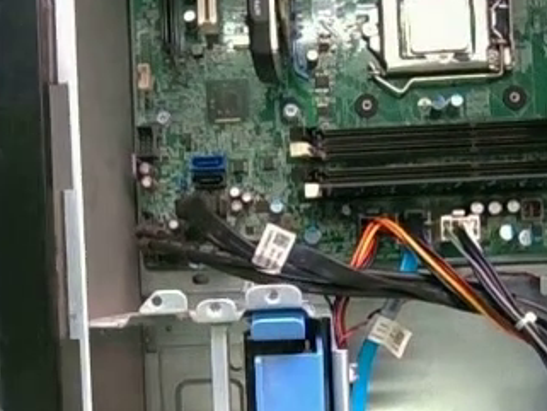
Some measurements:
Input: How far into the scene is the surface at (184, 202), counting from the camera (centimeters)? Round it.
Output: 31 cm
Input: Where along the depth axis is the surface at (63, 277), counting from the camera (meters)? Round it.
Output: 0.20 m
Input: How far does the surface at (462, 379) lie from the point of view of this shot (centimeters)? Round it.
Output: 35 cm
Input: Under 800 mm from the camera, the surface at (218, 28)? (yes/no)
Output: yes
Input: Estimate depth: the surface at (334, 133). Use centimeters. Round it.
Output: 35 cm
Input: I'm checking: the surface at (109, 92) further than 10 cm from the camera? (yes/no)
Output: yes
